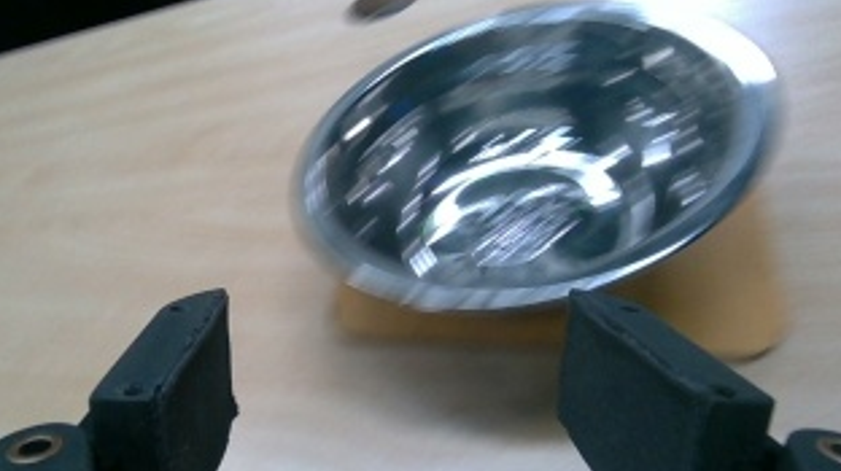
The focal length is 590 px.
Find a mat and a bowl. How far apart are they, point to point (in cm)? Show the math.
Mat: at (734, 310), depth ≈ 16.9 cm
Bowl: at (543, 149), depth ≈ 21.1 cm
Gap in the image plane ≈ 7.1 cm
Depth gap = 21.1 - 16.9 = 4.2 cm
Total distance = √(gap in the image plane² + depth gap²) = √(7.1² + 4.2²) = 8.2 cm
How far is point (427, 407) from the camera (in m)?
0.18
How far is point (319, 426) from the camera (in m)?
0.19
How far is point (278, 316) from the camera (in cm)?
23.1
